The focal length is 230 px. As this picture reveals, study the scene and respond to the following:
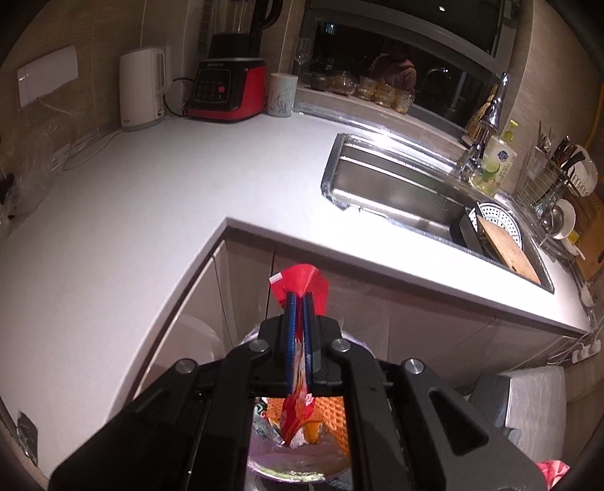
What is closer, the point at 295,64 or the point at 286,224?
the point at 286,224

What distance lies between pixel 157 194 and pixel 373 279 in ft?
1.15

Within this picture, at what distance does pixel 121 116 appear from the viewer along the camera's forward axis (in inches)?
18.08

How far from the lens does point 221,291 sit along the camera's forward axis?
389 mm

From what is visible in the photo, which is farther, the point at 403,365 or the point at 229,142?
the point at 229,142

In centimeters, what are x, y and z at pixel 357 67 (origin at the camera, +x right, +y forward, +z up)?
(22.2, 66.0, 66.8)

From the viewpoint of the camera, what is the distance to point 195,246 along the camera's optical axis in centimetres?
25.5

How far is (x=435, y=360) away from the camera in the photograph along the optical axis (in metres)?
0.47

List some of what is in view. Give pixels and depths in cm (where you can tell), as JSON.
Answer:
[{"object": "red blender", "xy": [226, 87], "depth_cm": 48.6}, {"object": "steel sink", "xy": [407, 193], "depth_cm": 68.5}, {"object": "kettle", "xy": [140, 90], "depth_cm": 42.2}, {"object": "bin", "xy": [298, 458]}, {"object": "white L-shaped countertop", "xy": [151, 211], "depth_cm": 28.2}, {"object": "red snack wrapper", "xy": [302, 281], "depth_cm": 12.8}]

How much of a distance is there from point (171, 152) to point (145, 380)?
423mm

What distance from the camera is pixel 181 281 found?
0.736 feet

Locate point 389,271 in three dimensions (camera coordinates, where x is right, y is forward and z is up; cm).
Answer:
(12.1, 29.0, -3.3)

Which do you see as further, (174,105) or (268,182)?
(174,105)

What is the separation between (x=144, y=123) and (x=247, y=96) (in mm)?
311

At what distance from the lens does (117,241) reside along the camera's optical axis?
23.5 centimetres

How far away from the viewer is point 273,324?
0.318 ft

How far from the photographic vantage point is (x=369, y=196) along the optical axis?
2.389ft

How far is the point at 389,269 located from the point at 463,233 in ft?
1.82
